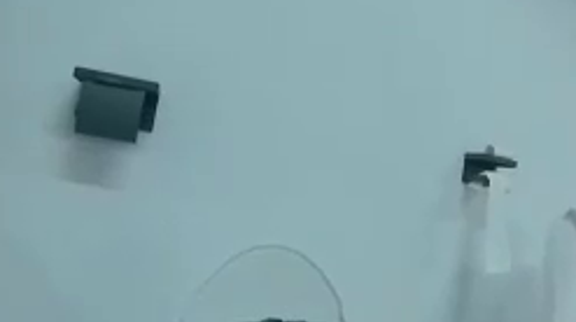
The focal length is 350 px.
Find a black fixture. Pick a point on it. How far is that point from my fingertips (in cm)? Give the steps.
Where the fingertips would meet: pixel (296, 316), depth ≈ 11.0 cm
Black fixture: pixel (117, 108), depth ≈ 67.2 cm
Ahead = object depth - fingertip depth = 67.2 - 11.0 = 56.2 cm
Right of the fingertips ≈ -31.8 cm
Down from the fingertips ≈ -14.7 cm
Total distance = √(ahead² + right² + down²) = √(56.2² + (-31.8)² + (-14.7)²) = 66.2 cm
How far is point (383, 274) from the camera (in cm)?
98.1
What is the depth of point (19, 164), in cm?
69.5
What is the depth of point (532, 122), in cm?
120.6
